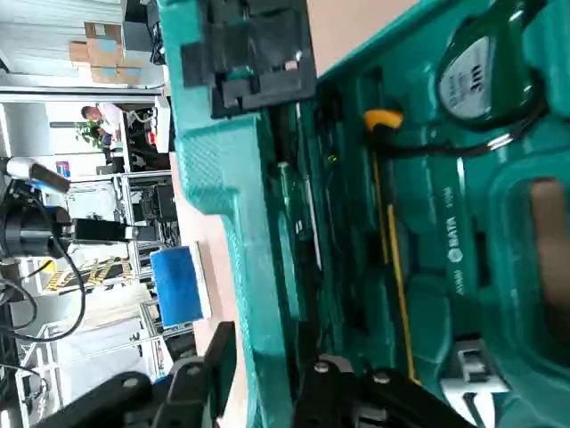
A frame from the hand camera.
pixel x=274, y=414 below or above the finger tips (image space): below
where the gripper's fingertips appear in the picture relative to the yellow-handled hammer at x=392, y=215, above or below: below
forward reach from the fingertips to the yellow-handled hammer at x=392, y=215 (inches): 5.1
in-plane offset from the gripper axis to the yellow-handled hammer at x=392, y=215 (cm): right by 9.4, up by 4.0
